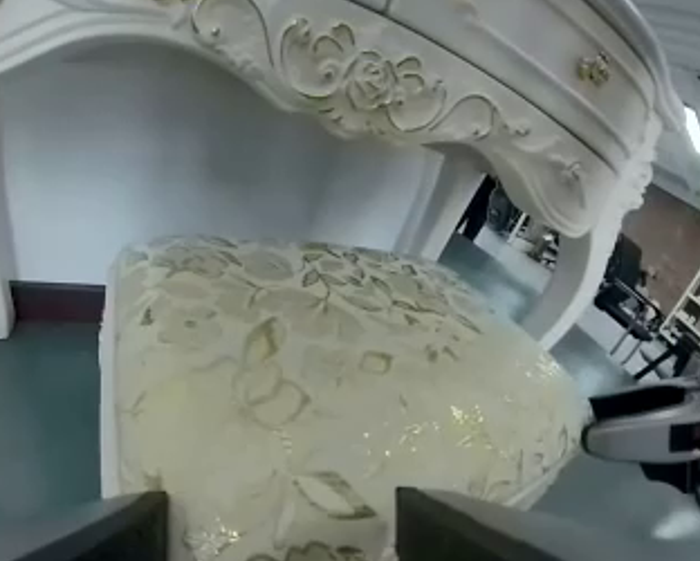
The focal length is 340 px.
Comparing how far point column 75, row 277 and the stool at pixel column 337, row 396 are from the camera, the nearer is the stool at pixel column 337, row 396.
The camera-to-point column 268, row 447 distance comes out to 9.1 centimeters.
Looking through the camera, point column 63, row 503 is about 33.7 centimeters away.
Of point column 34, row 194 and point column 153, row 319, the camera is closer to point column 153, row 319.
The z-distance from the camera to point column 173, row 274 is 13.1 centimeters.
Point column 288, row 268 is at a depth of 15.9 centimeters.
